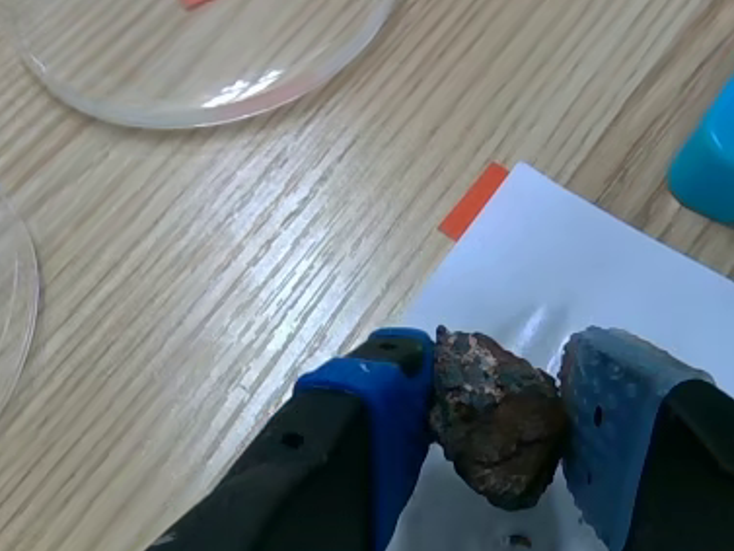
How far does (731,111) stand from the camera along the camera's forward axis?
0.445 feet

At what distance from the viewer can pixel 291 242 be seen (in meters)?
0.150

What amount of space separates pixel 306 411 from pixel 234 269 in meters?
0.051

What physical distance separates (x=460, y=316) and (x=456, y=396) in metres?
0.018

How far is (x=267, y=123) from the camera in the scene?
0.542 feet

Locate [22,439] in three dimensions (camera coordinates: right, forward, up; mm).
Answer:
(-60, 137, -29)

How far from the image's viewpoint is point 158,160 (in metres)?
0.164

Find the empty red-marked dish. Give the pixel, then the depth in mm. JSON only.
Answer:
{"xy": [92, 47], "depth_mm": 181}

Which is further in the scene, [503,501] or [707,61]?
[707,61]

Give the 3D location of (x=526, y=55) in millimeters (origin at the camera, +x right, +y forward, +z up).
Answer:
(34, 166, 46)

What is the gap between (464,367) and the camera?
12.6 centimetres

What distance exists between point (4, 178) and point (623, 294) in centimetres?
12.7

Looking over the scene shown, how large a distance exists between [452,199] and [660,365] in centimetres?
5.6

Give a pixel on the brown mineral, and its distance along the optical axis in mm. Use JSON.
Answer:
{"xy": [497, 435], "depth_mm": 122}

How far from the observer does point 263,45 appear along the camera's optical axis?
0.175 meters

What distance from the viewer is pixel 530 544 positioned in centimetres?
11.6

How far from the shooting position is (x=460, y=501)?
0.121 meters

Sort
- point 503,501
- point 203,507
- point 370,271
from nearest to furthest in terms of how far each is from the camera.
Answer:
point 203,507, point 503,501, point 370,271

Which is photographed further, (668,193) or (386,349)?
(668,193)
